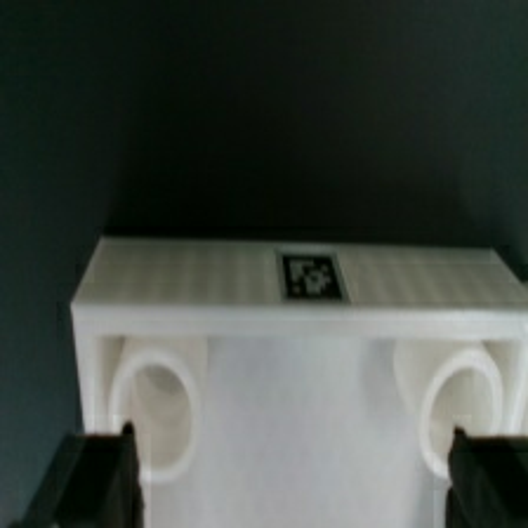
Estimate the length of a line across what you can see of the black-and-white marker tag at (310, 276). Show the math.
Physical span ≈ 2.2 cm
Edges: (281, 276), (340, 276)
Apparent span = 340 - 281 = 59 px
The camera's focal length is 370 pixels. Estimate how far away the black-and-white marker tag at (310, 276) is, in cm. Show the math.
Distance = focal length × physical span / apparent span = 370 × 2.2 / 59 = 13.8 cm
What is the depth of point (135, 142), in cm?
13.9
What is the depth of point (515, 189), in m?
0.153
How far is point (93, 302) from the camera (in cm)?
12.1
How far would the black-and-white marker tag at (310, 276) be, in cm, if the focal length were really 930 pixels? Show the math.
Distance = focal length × physical span / apparent span = 930 × 2.2 / 59 = 34.7 cm
